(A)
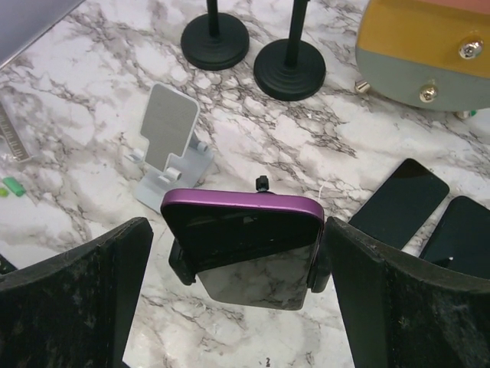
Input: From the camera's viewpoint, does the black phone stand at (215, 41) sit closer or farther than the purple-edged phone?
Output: farther
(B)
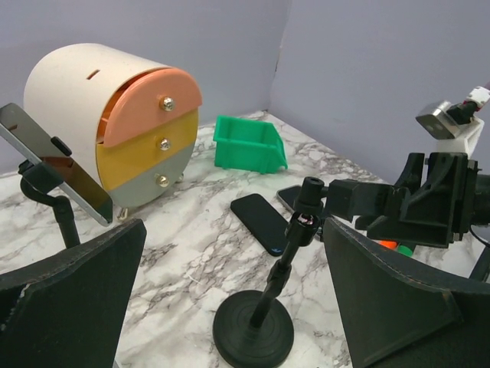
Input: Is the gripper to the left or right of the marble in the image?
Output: right
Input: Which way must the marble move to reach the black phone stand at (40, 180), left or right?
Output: left
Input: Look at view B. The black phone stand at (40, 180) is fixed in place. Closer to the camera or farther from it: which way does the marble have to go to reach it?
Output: closer
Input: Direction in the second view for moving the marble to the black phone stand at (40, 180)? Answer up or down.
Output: up
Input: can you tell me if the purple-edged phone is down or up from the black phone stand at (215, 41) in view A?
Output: down
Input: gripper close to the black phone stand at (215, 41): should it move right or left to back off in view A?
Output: right
